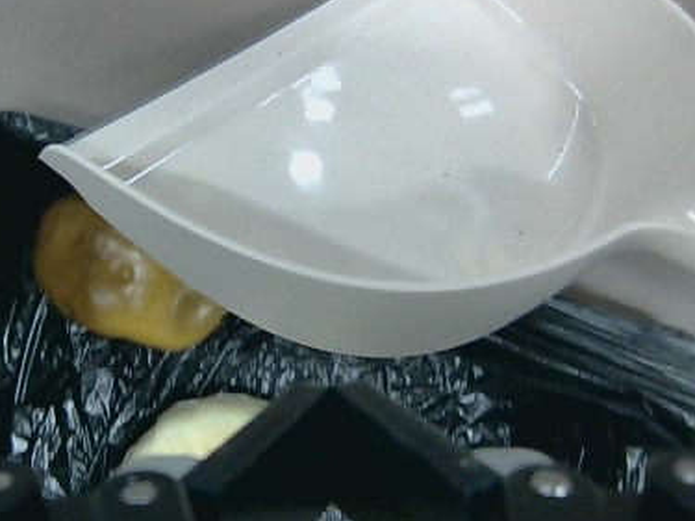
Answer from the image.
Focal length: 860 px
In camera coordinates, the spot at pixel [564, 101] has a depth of 0.400 m.
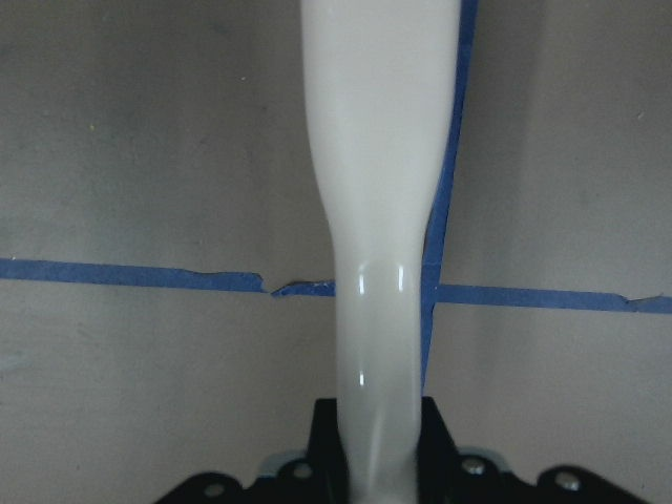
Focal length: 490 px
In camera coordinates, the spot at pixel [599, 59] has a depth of 0.225 m.
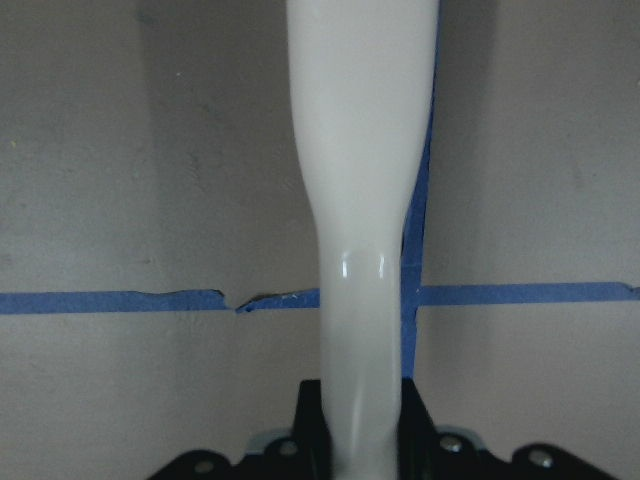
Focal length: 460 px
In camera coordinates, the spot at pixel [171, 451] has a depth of 0.228 m.
